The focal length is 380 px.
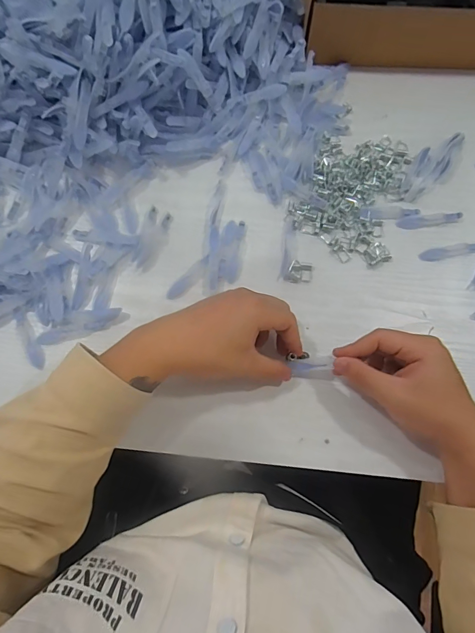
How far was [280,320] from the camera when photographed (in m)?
0.365

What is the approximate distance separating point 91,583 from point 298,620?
0.171 metres

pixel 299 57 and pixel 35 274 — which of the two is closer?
pixel 35 274

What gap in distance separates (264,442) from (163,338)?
0.511 ft

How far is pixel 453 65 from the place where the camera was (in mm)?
524

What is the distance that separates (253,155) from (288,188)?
65mm

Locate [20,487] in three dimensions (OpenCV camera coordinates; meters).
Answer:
(-0.179, 0.141, 0.313)

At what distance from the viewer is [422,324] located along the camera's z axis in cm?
42.6

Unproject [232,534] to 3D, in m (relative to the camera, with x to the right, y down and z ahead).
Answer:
(-0.005, 0.227, 0.394)

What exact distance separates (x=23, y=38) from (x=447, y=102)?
0.523m

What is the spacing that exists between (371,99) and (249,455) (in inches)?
19.04

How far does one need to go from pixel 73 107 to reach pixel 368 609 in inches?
23.06

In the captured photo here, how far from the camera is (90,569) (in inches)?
12.61

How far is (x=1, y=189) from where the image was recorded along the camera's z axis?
47.0cm

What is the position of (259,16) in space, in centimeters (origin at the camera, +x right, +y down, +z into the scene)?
(2.7, -36.9, 46.5)

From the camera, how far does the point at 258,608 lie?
0.316m

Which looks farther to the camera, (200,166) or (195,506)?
(200,166)

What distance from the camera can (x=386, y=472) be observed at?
382 mm

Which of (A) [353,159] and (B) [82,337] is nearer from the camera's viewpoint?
(B) [82,337]

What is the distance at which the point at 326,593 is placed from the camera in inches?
13.25

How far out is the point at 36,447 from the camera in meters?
0.318
